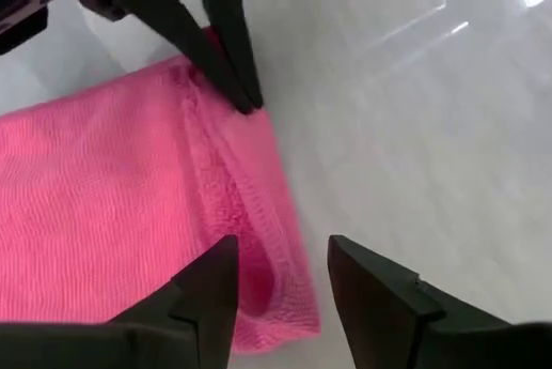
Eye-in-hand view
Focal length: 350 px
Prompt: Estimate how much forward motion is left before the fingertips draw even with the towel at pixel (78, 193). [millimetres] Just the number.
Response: 51

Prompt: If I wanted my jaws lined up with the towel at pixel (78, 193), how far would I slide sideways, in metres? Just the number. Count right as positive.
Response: -0.091

